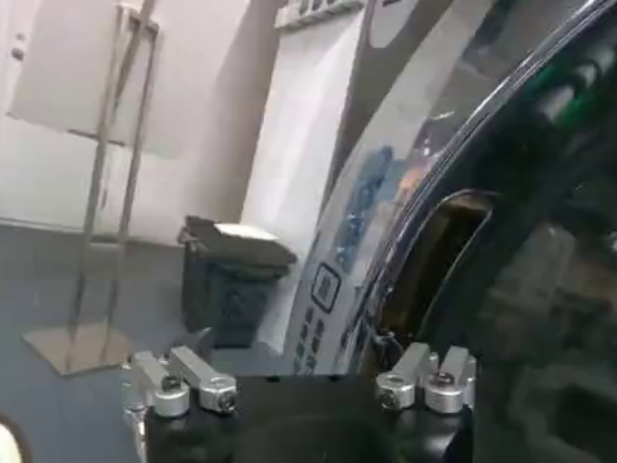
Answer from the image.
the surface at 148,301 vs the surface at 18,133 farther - The surface at 18,133
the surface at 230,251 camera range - 4 feet
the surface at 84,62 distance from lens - 4 feet
